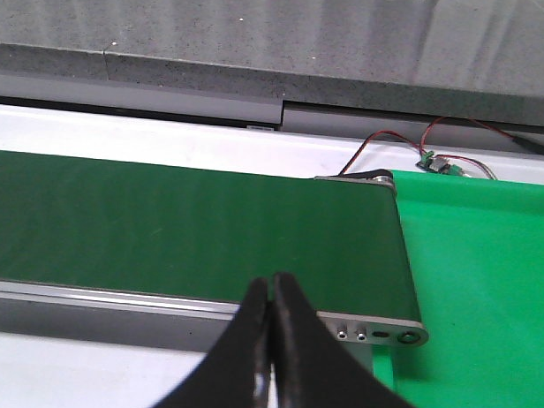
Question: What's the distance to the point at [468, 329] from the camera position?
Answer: 36.7 centimetres.

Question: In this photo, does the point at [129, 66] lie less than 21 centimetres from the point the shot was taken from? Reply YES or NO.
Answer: NO.

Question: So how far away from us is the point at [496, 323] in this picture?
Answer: 37.3 centimetres.

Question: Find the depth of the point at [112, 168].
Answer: 40.3 centimetres.

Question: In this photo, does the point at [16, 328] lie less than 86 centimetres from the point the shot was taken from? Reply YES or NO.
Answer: YES.

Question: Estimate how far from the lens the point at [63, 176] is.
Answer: 39.0 centimetres.

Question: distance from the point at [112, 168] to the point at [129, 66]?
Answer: 17.9 centimetres.

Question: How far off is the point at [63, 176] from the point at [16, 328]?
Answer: 13.1 centimetres.

